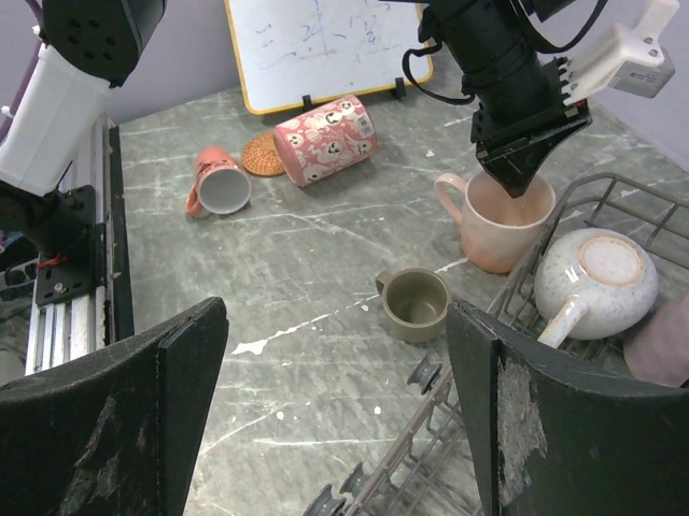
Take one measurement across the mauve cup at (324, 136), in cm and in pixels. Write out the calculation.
True size ≈ 8.5 cm
Edge pixels: (312, 109), (339, 170)
Size in the image = sqrt((339 - 312)^2 + (170 - 109)^2) = 67 px
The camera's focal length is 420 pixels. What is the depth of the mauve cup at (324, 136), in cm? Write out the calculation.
Distance = focal length * true size / size in the image = 420 * 8.5 / 67 = 53.3 cm
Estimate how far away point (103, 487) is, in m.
0.077
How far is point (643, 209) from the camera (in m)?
0.506
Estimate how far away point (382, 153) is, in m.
0.613
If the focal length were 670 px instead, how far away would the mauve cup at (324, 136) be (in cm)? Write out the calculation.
Distance = focal length * true size / size in the image = 670 * 8.5 / 67 = 85.0 cm
